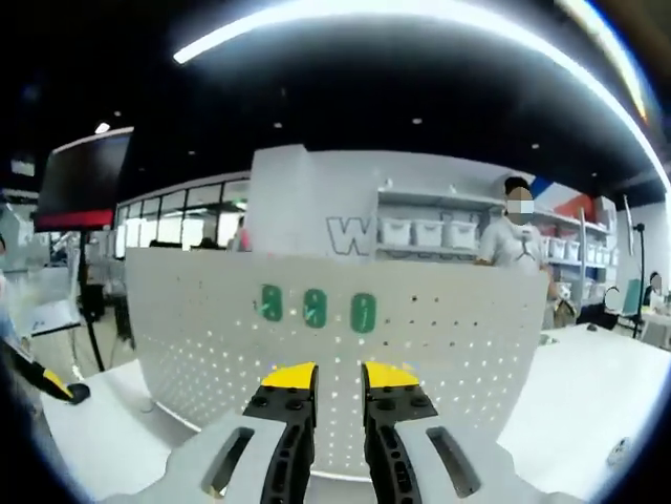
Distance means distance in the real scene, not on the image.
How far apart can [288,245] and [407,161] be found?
1.851 metres

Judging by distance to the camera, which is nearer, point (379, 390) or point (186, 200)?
point (379, 390)

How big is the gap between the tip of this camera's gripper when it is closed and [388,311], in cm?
10.4

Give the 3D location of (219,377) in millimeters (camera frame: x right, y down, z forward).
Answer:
(-179, 175, 262)

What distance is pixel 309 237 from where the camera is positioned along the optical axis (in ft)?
9.127

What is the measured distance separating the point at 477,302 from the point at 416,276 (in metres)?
0.080

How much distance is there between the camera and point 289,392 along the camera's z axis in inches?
2.93

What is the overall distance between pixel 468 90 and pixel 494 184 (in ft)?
4.631

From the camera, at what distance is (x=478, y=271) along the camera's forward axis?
0.687 ft

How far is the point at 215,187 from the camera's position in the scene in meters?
3.560

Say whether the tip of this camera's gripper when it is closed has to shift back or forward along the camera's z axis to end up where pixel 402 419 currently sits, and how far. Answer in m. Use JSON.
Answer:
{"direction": "back", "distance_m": 0.069}

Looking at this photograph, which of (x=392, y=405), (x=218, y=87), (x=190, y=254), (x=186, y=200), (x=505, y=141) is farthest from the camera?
(x=186, y=200)

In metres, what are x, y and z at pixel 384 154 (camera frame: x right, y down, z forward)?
(0.581, -1.366, 2.630)

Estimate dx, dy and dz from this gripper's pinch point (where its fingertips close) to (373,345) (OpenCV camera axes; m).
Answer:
(0.026, 0.038, 0.099)

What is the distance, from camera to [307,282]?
0.236 metres

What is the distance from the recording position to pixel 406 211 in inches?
99.77

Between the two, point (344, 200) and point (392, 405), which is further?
point (344, 200)

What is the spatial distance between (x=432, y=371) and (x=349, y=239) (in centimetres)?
252.3

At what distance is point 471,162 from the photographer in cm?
242.1

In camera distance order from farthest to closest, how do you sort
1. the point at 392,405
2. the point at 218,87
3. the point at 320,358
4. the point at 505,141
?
the point at 505,141 → the point at 218,87 → the point at 320,358 → the point at 392,405

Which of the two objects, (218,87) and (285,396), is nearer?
(285,396)

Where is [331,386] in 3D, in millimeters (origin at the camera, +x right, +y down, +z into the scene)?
(-9, 152, 235)

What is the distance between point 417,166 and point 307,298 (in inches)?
111.30

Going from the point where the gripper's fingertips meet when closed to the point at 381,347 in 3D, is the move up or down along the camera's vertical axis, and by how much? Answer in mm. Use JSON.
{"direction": "down", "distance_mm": 39}

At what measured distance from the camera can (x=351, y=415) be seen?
0.232 meters

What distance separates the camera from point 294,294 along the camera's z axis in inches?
9.41

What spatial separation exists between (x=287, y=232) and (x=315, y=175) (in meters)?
0.845
